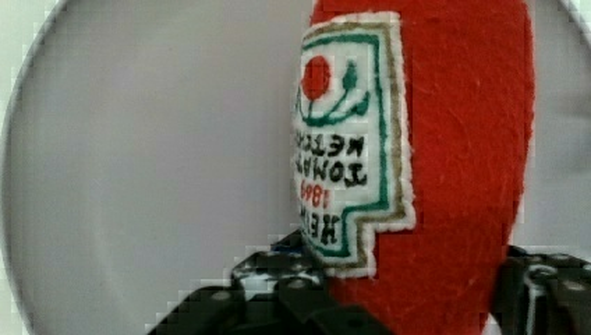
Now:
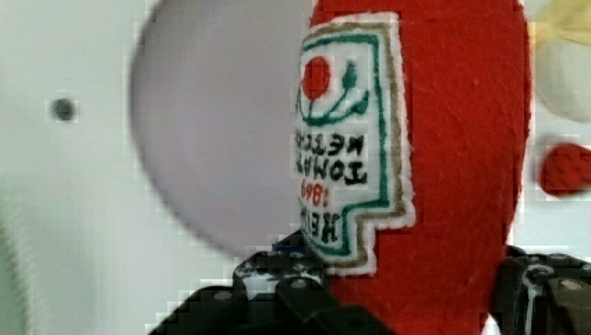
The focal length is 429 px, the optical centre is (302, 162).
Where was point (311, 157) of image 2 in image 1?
moved
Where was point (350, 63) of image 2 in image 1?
moved
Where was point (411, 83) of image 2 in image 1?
moved
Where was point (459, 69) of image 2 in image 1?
moved
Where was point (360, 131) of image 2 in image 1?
moved
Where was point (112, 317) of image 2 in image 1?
out of view
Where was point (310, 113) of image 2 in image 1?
moved
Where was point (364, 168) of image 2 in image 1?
moved
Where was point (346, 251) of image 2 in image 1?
moved
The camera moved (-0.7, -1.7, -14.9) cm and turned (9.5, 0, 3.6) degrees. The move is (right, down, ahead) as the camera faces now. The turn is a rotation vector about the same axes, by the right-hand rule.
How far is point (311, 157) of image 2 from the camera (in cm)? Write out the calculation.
Same point in image 1: it moved, so can't triangulate
Depth by eye ≈ 12.2 cm
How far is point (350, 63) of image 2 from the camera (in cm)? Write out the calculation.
Same point in image 1: it moved, so can't triangulate
Depth by eye ≈ 11.3 cm
